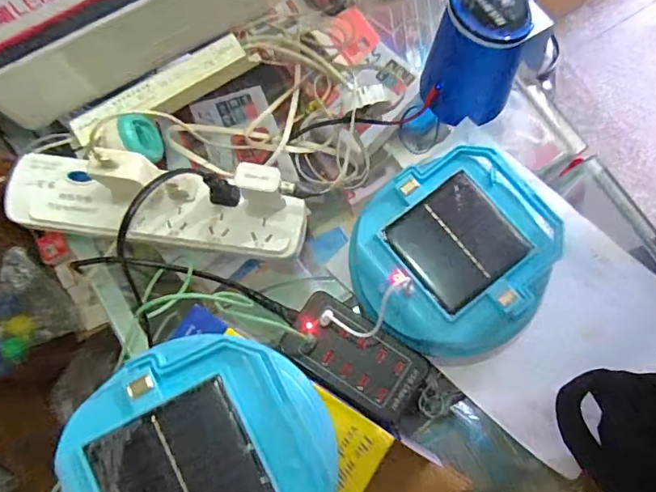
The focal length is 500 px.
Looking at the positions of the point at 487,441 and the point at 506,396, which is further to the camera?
the point at 487,441

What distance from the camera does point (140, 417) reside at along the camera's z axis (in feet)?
1.014

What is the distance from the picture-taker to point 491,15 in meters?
0.425

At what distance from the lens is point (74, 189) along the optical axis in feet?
1.641

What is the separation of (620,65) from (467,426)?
1313 mm

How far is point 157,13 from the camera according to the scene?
19.63 inches

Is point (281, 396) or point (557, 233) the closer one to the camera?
point (281, 396)

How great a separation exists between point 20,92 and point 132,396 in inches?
13.03

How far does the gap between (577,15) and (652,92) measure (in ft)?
1.019

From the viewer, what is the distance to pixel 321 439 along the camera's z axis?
12.21 inches

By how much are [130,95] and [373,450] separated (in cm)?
41.3

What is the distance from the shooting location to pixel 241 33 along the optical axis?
558 millimetres

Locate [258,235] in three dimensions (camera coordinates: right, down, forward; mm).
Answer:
(-62, -8, 470)

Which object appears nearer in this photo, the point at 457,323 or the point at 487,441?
the point at 457,323

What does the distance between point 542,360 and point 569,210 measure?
153 millimetres

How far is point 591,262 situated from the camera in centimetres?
47.3

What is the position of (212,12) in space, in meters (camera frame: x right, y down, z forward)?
(-0.113, -0.230, 0.536)

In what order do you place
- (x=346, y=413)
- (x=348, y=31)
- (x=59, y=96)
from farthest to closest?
(x=348, y=31), (x=59, y=96), (x=346, y=413)

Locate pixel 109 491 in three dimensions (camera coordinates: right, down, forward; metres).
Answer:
(-0.128, 0.145, 0.297)

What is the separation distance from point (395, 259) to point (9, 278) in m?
0.854

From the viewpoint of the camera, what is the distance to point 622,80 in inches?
56.24

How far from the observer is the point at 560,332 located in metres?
0.461

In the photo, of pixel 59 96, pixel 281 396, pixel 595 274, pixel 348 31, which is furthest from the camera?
pixel 348 31
